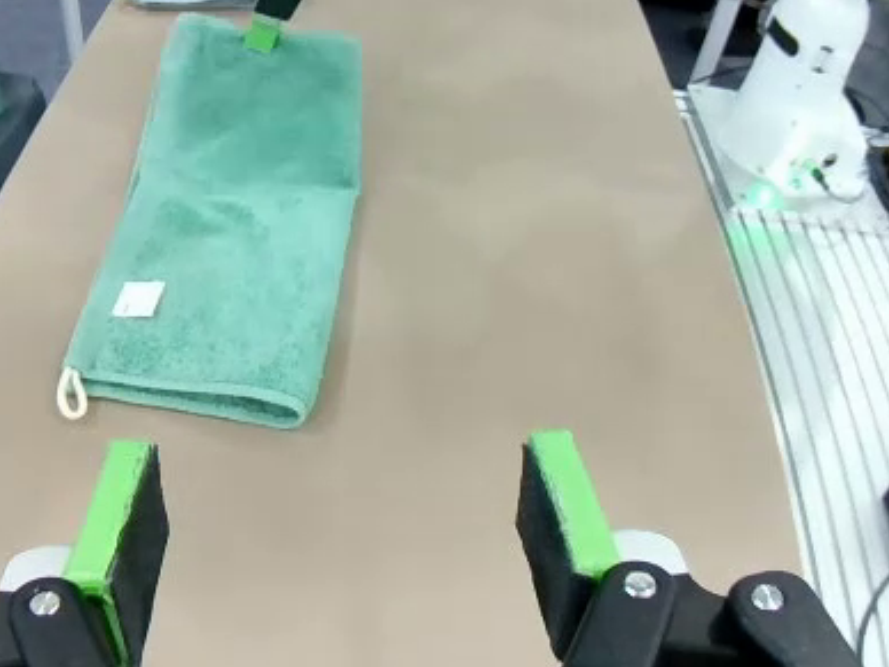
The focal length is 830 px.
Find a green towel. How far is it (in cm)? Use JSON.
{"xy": [244, 186], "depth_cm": 64.3}
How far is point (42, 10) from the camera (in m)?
2.501
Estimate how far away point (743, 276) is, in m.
0.826
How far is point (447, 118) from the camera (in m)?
0.739
